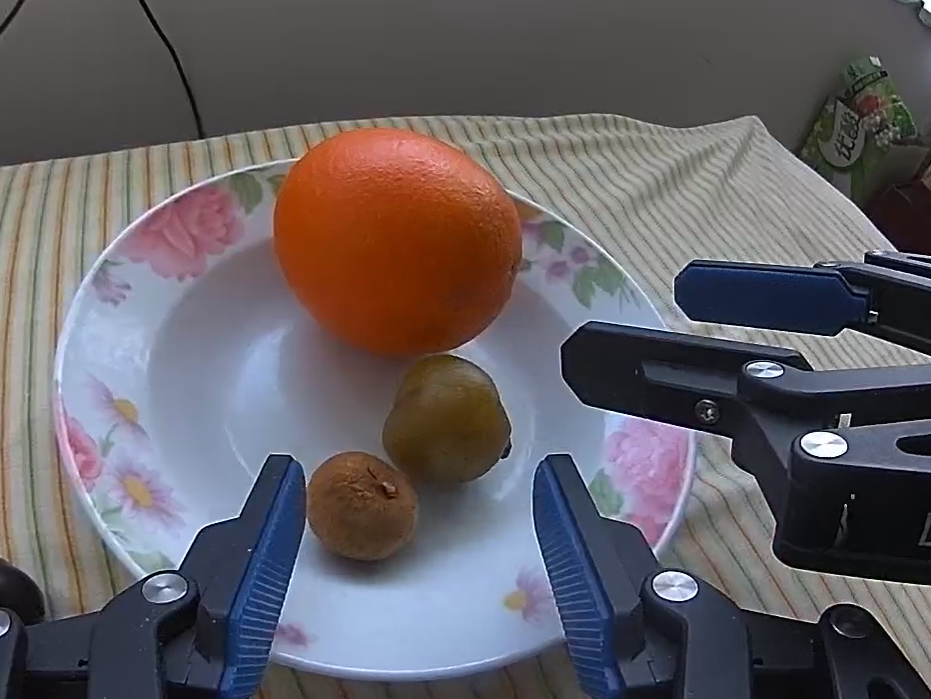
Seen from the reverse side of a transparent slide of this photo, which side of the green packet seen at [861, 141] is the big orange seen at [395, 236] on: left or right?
right

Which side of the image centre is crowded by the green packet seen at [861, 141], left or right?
right

